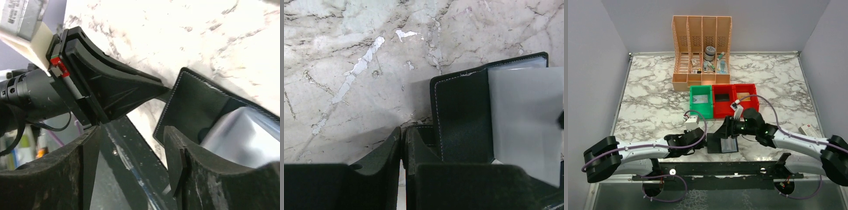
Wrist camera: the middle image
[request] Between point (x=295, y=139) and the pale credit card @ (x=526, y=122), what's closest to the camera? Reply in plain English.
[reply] Weighing point (x=295, y=139) against the pale credit card @ (x=526, y=122) for camera distance, the nearer is point (x=295, y=139).
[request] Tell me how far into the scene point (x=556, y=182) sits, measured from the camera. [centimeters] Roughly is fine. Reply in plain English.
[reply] Seen from the camera, point (x=556, y=182) lies at a depth of 15 cm.
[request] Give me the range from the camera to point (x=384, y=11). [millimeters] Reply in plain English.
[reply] The estimated depth of point (x=384, y=11) from the camera is 145 mm.
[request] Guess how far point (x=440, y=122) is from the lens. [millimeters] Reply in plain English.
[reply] The depth of point (x=440, y=122) is 152 mm.
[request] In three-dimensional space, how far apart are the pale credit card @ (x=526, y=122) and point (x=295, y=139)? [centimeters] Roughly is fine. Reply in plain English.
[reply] Taking depth into account, the pale credit card @ (x=526, y=122) and point (x=295, y=139) are 18 cm apart.
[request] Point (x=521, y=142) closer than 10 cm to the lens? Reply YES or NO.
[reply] NO
